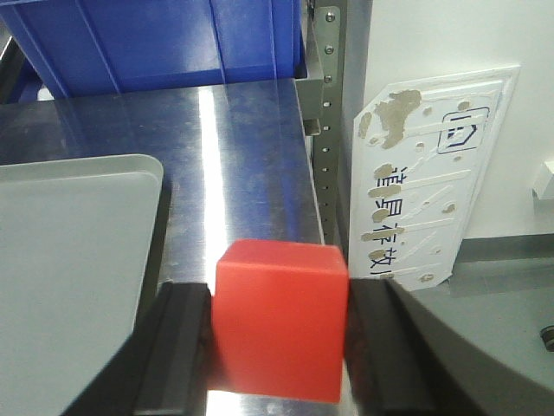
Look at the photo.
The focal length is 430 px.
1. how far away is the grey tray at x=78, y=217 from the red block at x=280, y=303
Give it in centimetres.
The distance is about 32.5 centimetres.
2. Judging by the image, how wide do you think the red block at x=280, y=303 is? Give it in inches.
I'd say 1.2 inches.
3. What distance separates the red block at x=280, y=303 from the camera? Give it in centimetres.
I'd say 9.6 centimetres.
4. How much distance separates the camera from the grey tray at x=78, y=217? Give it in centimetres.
It's roughly 37.2 centimetres from the lens.
